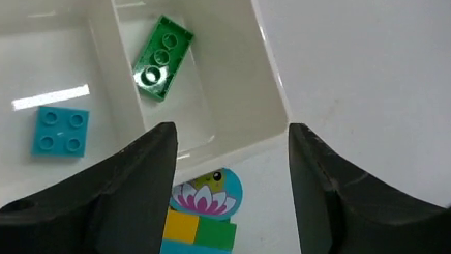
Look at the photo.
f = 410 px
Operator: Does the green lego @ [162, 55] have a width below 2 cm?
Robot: no
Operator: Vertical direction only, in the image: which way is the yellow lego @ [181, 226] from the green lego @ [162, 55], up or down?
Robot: down
